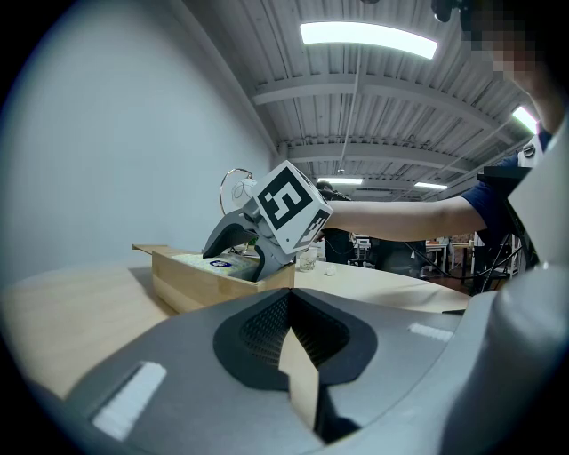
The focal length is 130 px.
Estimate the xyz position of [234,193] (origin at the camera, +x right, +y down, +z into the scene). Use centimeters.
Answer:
(-19.5, -12.0, 47.7)

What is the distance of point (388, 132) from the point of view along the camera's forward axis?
2019 mm

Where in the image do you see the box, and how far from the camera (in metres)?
(204,285), 0.123 metres

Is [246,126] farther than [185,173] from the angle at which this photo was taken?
Yes

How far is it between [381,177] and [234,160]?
4.55m

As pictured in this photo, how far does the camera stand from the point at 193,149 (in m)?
0.87

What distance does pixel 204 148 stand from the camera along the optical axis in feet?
3.20

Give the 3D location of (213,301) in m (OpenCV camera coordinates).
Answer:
(-0.081, 0.086, 0.128)

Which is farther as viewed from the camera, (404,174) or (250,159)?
(404,174)

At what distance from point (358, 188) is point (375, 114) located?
2.79 meters

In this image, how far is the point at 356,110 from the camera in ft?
5.68

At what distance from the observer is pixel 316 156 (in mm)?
2789

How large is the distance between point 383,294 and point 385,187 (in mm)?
5002

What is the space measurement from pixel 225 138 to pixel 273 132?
57.48 inches

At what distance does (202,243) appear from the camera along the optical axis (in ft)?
3.42

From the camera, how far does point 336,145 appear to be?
267.9 cm

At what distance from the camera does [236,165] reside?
149.3cm

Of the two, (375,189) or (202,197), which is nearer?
(202,197)
